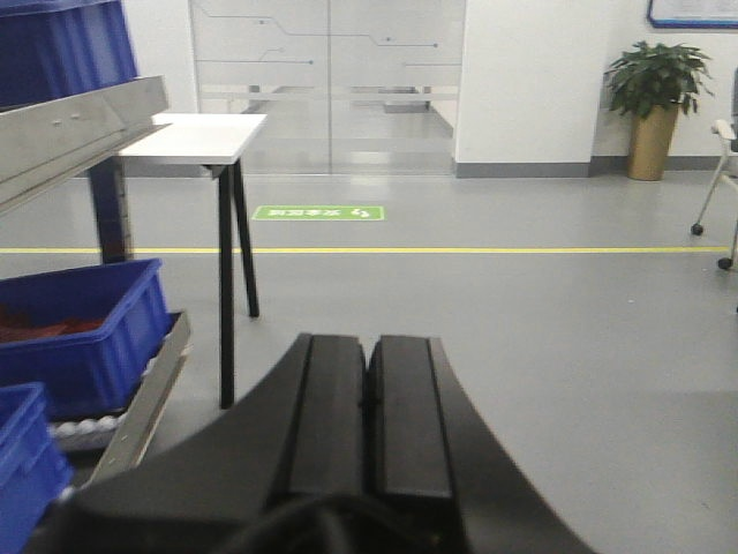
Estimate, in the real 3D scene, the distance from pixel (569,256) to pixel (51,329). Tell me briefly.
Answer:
approx 2.36m
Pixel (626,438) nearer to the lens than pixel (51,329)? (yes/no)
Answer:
no
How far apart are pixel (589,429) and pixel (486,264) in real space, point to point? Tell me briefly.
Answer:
Approximately 1.22m.
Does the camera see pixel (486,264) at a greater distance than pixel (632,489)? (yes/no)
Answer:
yes
